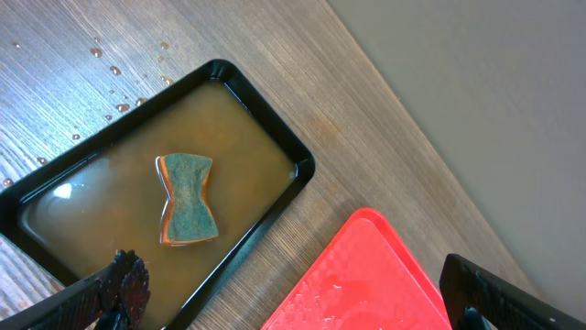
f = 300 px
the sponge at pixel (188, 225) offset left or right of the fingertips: Left by 11 cm
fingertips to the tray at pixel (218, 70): 33 cm
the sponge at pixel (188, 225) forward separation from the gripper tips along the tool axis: 17 cm
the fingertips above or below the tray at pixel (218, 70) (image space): Below
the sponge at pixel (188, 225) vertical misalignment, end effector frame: Down by 11 cm
